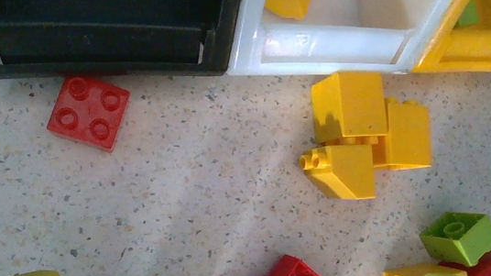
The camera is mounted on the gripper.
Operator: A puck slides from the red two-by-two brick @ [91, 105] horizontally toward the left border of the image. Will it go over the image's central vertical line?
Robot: No
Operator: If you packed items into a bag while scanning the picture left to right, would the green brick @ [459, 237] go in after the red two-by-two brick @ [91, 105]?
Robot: Yes
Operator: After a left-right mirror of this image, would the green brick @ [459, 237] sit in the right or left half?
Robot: Left
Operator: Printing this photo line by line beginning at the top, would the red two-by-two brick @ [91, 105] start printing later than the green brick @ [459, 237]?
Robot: No
